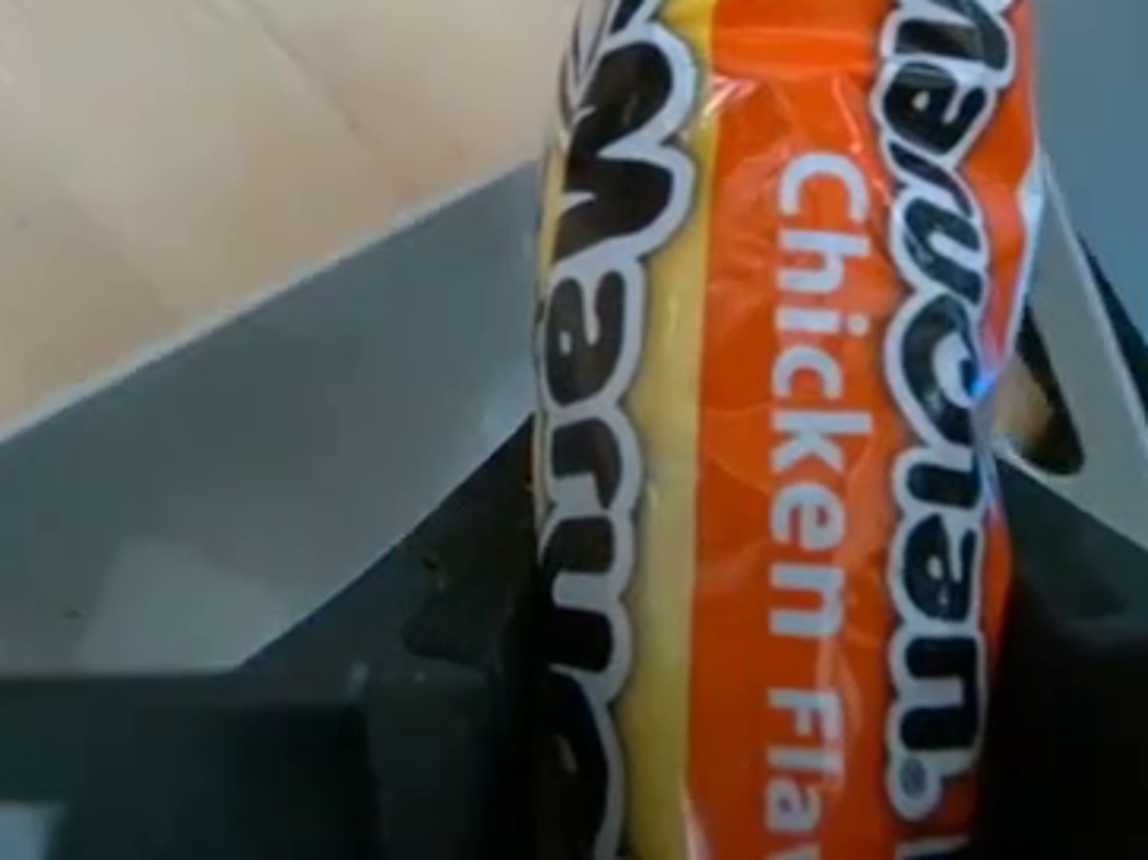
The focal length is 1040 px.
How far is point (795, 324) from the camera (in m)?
0.07
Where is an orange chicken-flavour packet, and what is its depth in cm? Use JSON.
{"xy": [833, 330], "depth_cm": 6.6}
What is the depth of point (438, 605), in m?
0.07
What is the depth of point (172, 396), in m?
0.18
